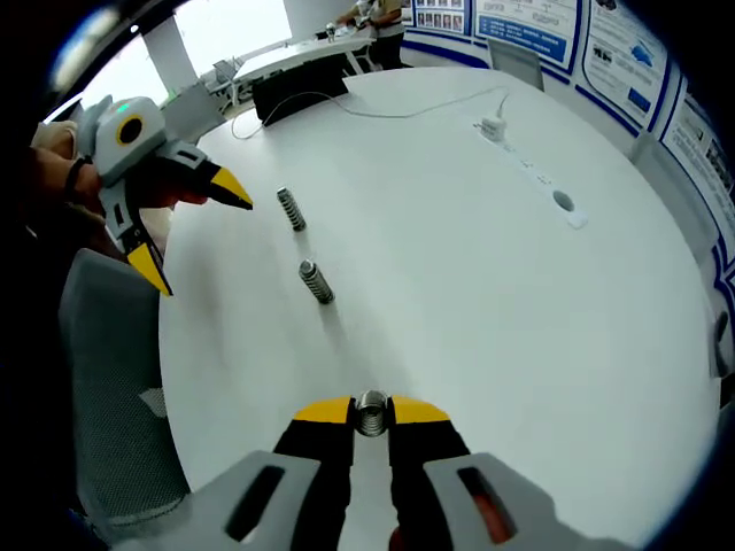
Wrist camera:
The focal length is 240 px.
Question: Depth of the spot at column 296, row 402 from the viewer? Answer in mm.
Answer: 183 millimeters

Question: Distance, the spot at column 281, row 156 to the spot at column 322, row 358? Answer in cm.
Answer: 33.4 centimeters

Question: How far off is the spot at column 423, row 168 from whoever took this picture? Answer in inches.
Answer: 11.6 inches

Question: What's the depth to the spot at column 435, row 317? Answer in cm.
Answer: 20.7 centimeters

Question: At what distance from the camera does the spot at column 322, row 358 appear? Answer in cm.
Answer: 19.9 centimeters

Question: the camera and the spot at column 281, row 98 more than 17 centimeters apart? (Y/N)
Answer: Y

